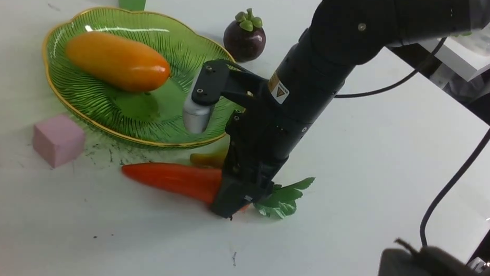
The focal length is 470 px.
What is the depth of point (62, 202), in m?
0.459
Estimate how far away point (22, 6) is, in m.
0.648
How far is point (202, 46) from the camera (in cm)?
65.3
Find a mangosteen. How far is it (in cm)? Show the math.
Location: (245, 38)
Edge pixels: (232, 22), (261, 53)
Apparent size = sqrt((261 - 232)^2 + (53 - 22)^2) = 42 px
True size ≈ 6.2 cm
Depth = focal length * true size / apparent size = 470 * 6.2 / 42 = 69.4 cm
